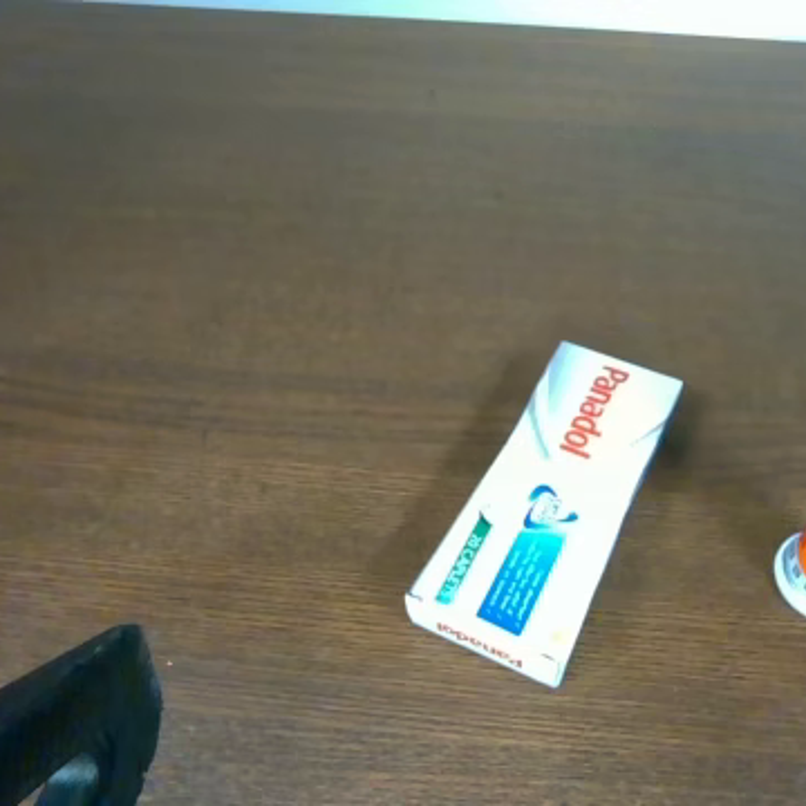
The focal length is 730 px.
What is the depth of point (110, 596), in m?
0.24
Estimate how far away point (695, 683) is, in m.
0.23
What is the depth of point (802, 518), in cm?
26.9
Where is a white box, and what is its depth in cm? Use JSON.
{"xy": [500, 594], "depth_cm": 21.4}
